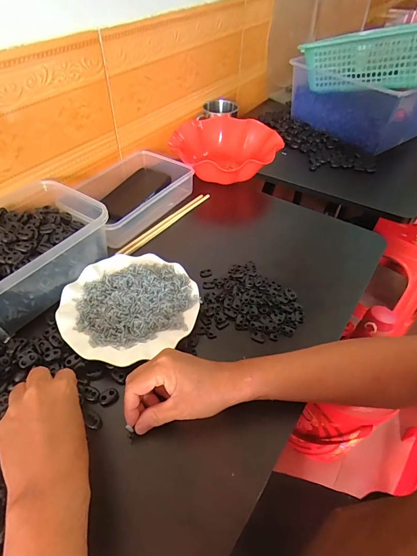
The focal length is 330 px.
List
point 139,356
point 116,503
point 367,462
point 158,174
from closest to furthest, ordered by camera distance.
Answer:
point 116,503
point 139,356
point 158,174
point 367,462

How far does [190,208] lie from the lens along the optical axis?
2.098 ft

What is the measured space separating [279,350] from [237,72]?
2.616 feet

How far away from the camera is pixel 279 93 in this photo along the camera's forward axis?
1.029 m

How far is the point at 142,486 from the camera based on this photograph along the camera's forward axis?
316 millimetres

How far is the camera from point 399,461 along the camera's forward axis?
1029mm

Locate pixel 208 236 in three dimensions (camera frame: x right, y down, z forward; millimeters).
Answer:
(-1, -75, 620)

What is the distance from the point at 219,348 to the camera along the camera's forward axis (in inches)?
16.49

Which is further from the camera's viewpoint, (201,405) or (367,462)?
(367,462)

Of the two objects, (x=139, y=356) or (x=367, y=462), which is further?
(x=367, y=462)

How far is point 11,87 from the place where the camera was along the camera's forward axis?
17.81 inches

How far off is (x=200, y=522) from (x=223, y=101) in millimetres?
837

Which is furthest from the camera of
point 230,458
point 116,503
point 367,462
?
point 367,462

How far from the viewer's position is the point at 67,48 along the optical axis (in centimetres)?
49.8

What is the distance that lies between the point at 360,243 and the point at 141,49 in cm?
52.1

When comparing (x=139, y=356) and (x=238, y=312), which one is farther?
(x=238, y=312)

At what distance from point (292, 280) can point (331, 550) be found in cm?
32.4

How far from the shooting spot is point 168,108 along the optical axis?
2.376 feet

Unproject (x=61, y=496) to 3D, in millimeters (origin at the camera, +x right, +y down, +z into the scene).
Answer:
(-105, 156, 223)

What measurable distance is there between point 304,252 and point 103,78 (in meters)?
0.451

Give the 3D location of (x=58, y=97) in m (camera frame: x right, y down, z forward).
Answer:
(-0.232, -0.279, 0.515)

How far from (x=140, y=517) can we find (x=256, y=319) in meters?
0.261

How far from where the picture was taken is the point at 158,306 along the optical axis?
1.422 feet
